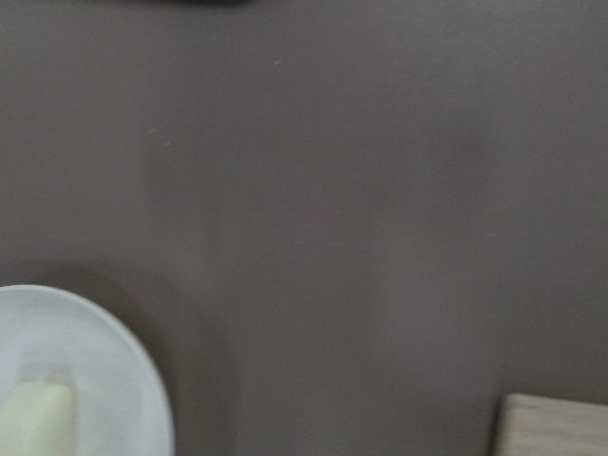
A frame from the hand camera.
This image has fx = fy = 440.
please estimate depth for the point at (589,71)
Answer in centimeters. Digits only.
26.2

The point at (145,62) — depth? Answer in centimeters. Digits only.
29.8

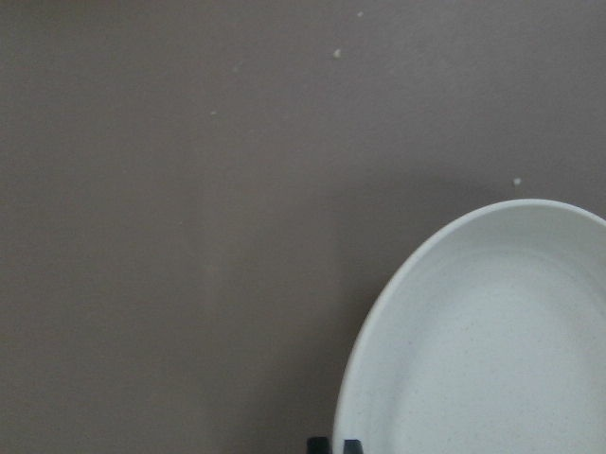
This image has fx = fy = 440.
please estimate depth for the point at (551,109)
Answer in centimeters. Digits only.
23.9

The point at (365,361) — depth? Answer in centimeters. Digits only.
17.7

